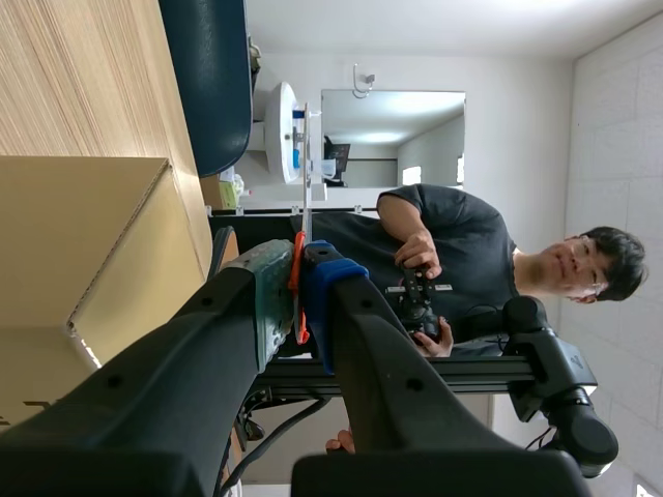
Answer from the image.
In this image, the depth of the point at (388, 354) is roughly 0.07 m.
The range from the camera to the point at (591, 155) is 2.34 m.
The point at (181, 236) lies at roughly 0.20 m from the camera.
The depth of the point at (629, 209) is 2.07 m.
